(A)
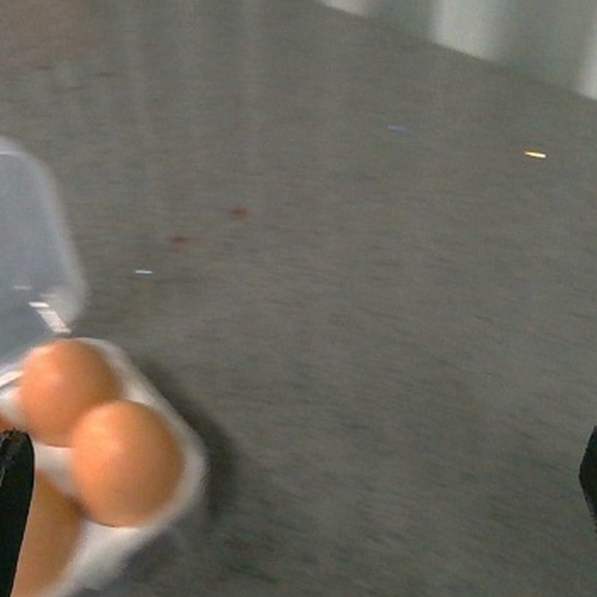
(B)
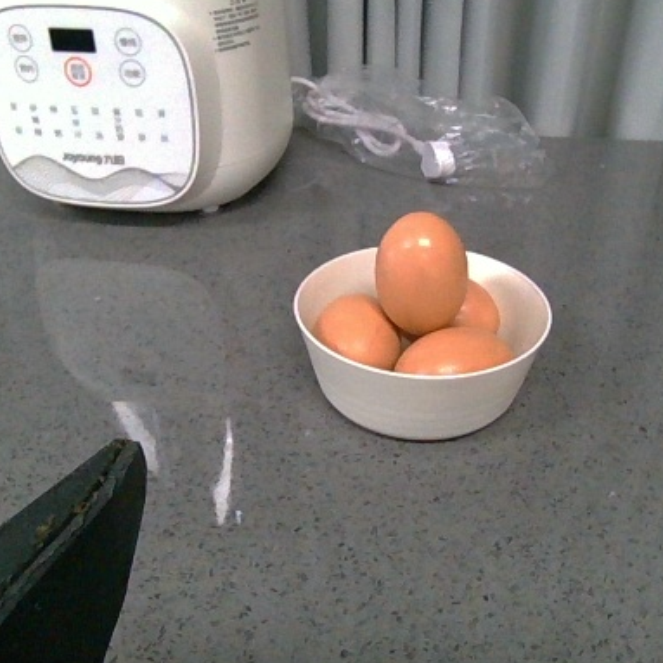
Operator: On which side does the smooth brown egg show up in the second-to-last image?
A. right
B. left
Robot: B
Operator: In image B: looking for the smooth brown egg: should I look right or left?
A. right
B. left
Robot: A
